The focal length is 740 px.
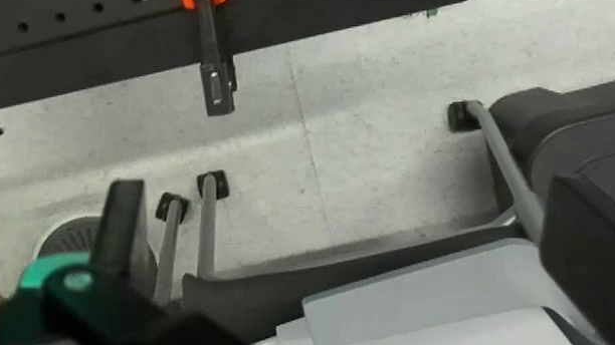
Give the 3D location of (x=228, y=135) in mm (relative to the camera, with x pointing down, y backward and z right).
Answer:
(-65, -1295, -141)

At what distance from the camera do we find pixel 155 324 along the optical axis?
0.319 feet

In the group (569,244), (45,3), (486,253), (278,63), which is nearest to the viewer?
(569,244)

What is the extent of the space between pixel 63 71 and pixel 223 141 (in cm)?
83.1

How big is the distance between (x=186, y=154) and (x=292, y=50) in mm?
264

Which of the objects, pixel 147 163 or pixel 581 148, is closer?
pixel 581 148

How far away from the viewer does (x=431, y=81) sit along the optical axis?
4.300ft

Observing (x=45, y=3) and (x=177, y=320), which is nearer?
(x=177, y=320)

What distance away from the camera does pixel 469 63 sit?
130.9 centimetres

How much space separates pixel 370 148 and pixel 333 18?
2.850 ft

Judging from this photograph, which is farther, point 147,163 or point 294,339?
point 147,163

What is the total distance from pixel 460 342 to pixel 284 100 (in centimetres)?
66.5

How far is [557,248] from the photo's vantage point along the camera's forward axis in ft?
0.542

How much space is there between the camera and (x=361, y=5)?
1.565 feet

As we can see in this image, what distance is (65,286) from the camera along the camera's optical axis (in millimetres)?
110

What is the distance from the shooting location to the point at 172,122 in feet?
4.181

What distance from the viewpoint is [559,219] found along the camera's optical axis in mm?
163

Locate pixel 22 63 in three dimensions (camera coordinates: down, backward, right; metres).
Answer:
(-0.071, -0.462, -0.187)

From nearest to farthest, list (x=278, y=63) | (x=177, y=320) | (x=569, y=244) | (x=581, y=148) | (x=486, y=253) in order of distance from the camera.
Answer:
(x=177, y=320) < (x=569, y=244) < (x=486, y=253) < (x=581, y=148) < (x=278, y=63)

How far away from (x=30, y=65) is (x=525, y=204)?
651 mm

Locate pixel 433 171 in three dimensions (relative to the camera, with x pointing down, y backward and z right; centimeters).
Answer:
(-0.3, -137.1, 22.3)

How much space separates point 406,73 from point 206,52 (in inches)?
35.07

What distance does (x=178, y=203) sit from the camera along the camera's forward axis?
1291mm
